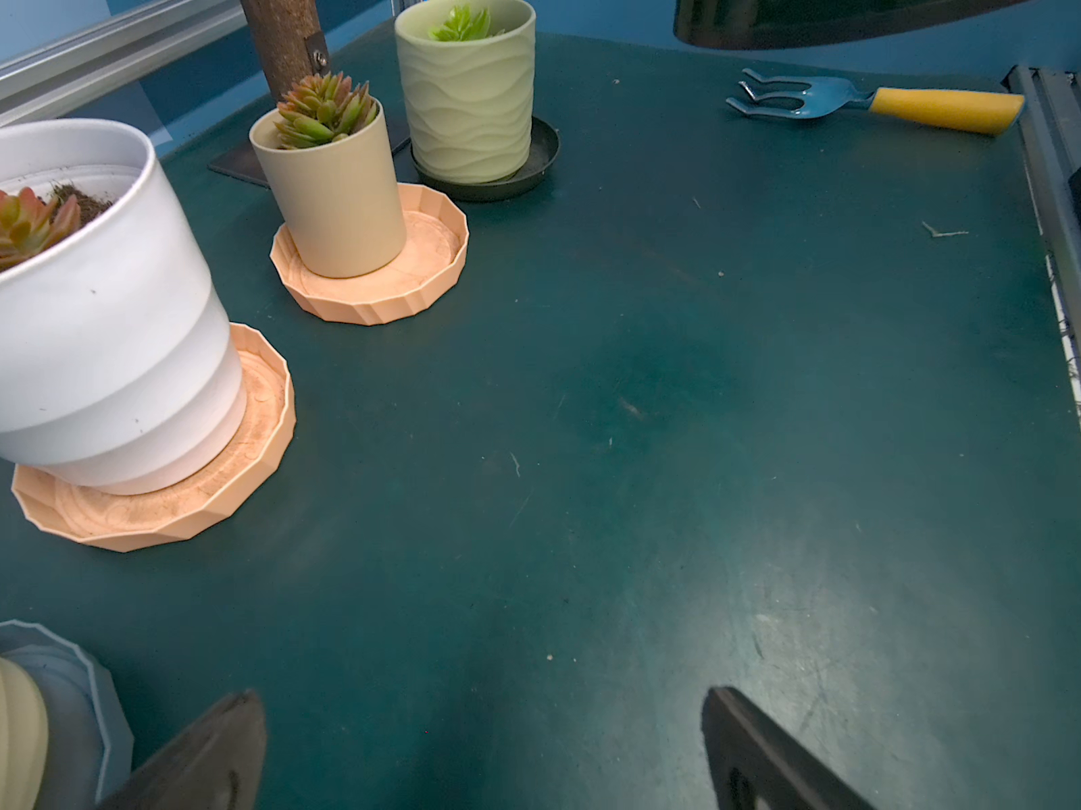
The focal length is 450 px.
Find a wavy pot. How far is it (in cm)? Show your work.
Position in the image: (468, 82)
Edge pixels: (404, 91), (532, 91)
Apparent span = 532 - 404 = 128 px
Physical span ≈ 9.8 cm
Distance = focal length * physical span / apparent span = 450 * 9.8 / 128 = 34.5 cm
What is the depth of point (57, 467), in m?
0.191
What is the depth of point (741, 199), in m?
0.372
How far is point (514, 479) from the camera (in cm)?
24.0
